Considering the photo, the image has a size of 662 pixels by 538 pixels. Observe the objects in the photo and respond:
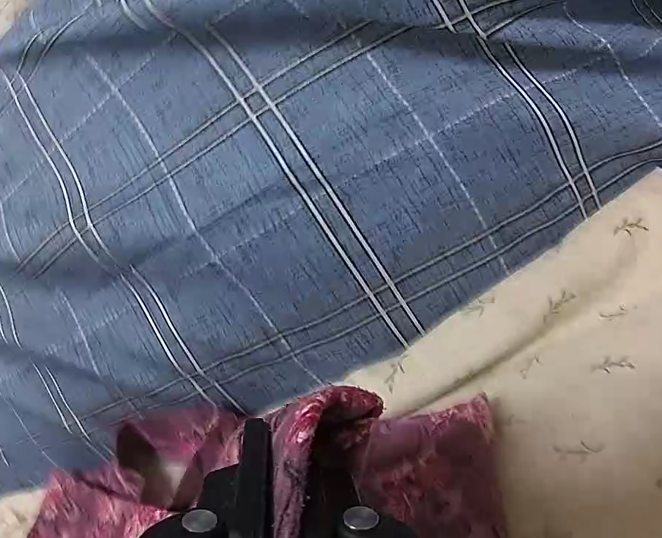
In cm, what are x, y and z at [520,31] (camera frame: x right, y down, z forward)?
(11.9, -14.5, 22.9)

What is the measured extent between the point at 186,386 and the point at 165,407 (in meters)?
0.030

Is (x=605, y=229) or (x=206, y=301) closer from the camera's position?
(x=605, y=229)

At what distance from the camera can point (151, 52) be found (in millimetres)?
264

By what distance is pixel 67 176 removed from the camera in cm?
29.1

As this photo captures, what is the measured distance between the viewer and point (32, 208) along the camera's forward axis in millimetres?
299

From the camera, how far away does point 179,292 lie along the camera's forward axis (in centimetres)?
29.9

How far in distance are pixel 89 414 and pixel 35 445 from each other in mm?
102

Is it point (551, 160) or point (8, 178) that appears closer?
point (551, 160)

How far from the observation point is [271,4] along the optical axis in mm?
232

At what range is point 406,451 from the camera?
8.76 inches

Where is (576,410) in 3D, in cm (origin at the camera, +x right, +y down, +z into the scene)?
(12.8, 6.7, 19.6)

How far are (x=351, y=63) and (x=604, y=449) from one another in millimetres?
250

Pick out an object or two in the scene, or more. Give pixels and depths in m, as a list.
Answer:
- garment [417,470]: 0.210 m

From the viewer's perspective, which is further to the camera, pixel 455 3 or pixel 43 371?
pixel 43 371

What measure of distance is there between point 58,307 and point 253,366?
0.171m

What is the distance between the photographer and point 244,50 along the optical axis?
26.0 cm

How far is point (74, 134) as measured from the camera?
0.933 ft
